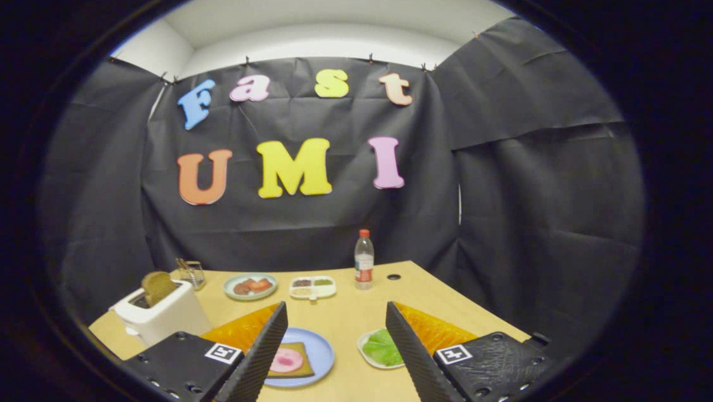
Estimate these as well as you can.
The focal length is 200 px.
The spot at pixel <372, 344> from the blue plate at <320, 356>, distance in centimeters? 11.0
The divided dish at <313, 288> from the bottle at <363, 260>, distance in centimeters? 20.1
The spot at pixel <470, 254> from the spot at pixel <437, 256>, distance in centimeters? 20.0
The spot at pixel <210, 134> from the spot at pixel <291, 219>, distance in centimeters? 70.1
